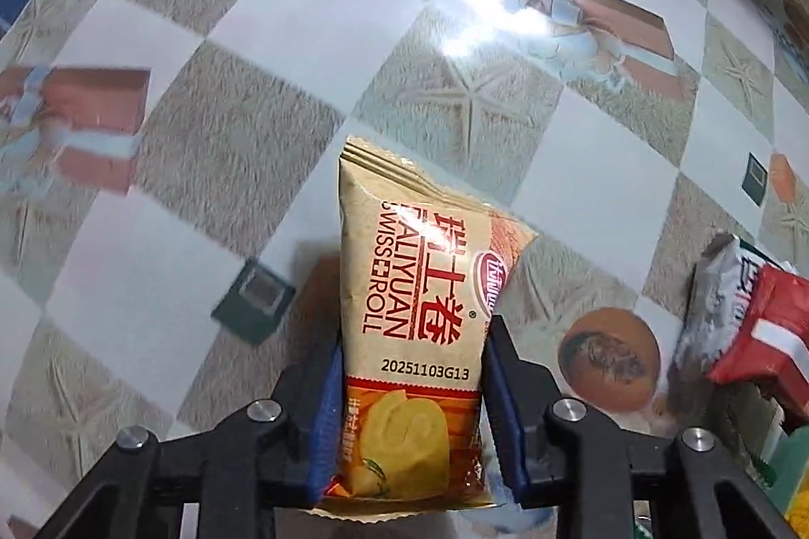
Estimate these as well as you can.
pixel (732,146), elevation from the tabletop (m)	0.000
